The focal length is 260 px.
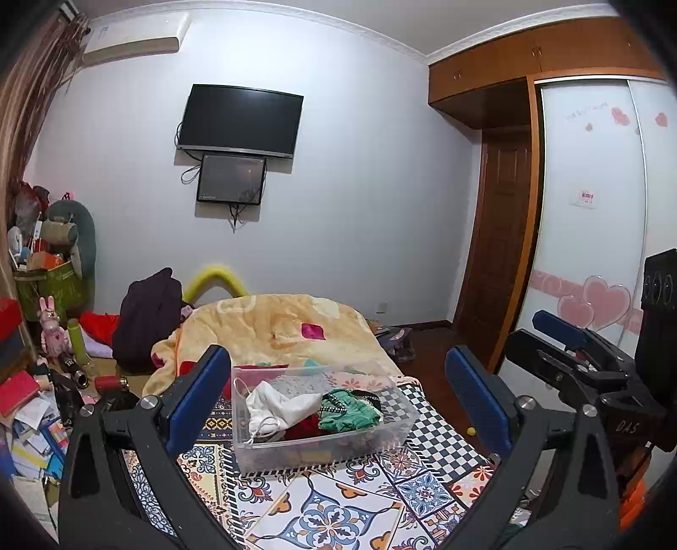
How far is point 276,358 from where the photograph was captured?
720 mm

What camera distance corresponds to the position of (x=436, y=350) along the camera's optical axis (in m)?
1.991

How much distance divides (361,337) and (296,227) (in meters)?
0.954

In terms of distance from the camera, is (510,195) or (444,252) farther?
(444,252)

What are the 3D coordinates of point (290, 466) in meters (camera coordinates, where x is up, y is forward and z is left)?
(-0.258, 0.273, 0.065)

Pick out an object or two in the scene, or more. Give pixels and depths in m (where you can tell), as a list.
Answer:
- yellow-orange blanket (287, 322): 0.896 m
- green cloth (351, 413): 0.314 m
- white cloth (274, 406): 0.285 m
- wardrobe (592, 191)
- clear plastic bin (262, 455)

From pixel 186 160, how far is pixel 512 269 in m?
2.482

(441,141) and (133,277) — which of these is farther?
(441,141)

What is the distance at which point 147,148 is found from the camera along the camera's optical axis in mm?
1131

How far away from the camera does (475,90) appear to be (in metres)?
1.327

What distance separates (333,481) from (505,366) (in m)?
1.418

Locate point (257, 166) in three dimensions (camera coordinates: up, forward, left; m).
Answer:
(0.632, 1.390, 0.480)

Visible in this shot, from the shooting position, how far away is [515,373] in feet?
3.840

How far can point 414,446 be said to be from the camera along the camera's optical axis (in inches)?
13.20

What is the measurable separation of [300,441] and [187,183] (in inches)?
61.00

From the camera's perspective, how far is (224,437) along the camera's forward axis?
30.8 centimetres

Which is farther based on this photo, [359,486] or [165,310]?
[165,310]

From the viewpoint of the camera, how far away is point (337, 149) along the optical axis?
1620 millimetres
